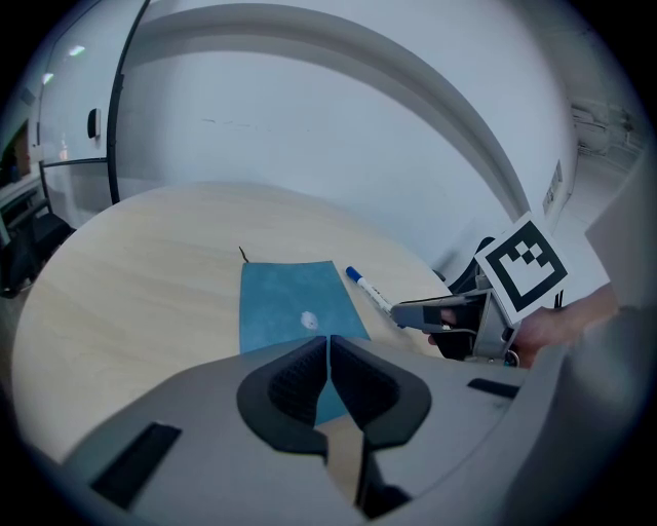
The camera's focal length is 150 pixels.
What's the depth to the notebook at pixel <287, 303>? 8.0 in
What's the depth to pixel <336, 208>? 27.1 in
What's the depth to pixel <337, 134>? 22.4 in
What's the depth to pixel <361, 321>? 9.0 in
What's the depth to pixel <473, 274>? 33.8 in
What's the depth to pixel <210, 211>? 12.7 in
